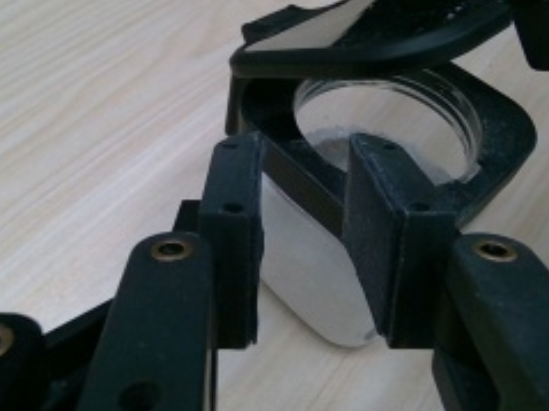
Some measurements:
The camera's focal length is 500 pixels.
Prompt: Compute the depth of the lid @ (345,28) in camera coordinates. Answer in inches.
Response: I'd estimate 5.1 inches.

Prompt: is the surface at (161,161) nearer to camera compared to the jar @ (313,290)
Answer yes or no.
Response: no

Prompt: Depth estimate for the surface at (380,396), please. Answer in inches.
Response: That's 7.1 inches.

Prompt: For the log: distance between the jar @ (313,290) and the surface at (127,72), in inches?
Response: They're about 6.8 inches apart.

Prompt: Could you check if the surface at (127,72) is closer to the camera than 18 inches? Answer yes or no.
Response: yes

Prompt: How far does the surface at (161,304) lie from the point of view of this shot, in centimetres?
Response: The surface at (161,304) sits about 6.3 centimetres away.

